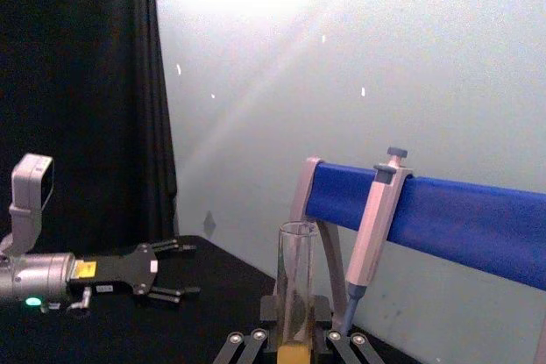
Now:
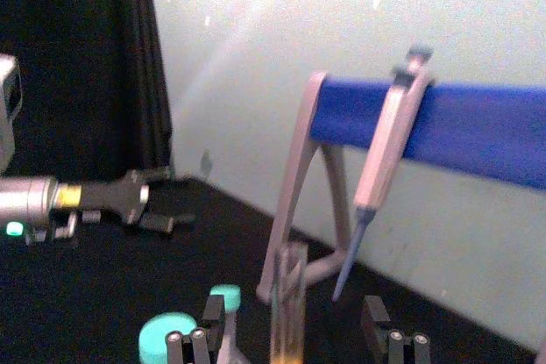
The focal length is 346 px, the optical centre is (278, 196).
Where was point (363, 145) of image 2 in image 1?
[353, 225]
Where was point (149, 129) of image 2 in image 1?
[155, 190]
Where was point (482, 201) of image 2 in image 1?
[466, 273]
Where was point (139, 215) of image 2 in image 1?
[150, 286]
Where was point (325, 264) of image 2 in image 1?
hidden
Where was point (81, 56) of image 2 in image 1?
[96, 125]
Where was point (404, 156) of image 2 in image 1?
[389, 238]
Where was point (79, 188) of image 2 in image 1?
[94, 262]
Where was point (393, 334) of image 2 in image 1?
on the gripper
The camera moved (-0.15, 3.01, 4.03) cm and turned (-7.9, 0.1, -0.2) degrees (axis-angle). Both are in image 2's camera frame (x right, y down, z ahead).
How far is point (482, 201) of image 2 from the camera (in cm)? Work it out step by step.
Same point in image 1: (466, 273)
Lens distortion: small
Corrected for the turn = (466, 273) rotated by (7.9, -0.1, 0.2) degrees = (461, 225)
Shift in y = 225 - 201 = 24 px
Pixels from centre = 225 - 196 = 29 px
Depth = (focal length × move down - pixels from centre × move ahead) / shift = (346 × 3.01 - 29 × 4.03) / 24 = (1041.46 - 116.87) / 24 = 924.59 / 24 = 38.5 cm
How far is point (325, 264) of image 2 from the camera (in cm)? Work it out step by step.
Same point in image 1: hidden, so can't triangulate
Estimated depth ≈ 50.2 cm
